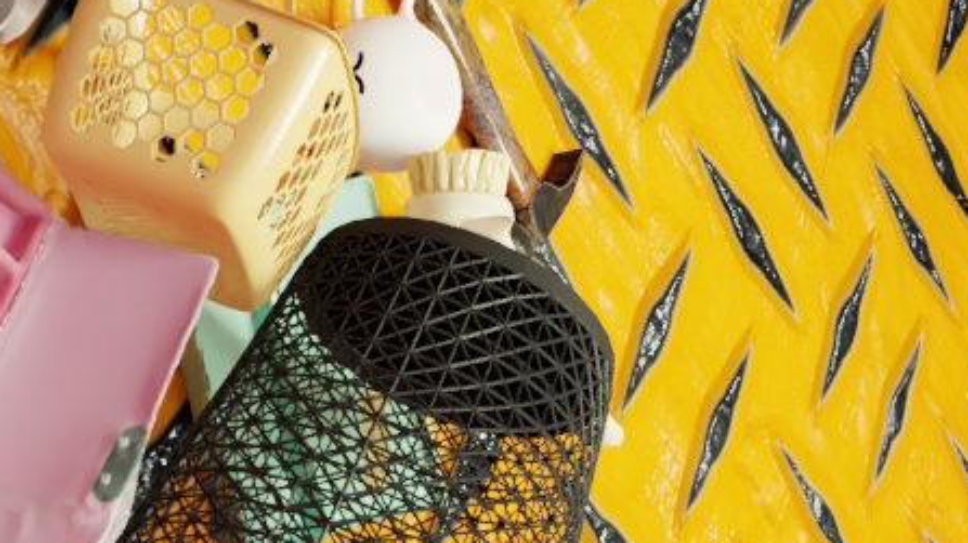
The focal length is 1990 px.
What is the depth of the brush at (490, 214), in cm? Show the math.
Edge pixels: (409, 180), (624, 432)
Actual size parallel to the image plane ≈ 19.0 cm
Size in the image = √((624 - 409)² + (432 - 180)²) = 331 px
Depth = focal length × actual size / size in the image = 1990 × 19.0 / 331 = 114.2 cm
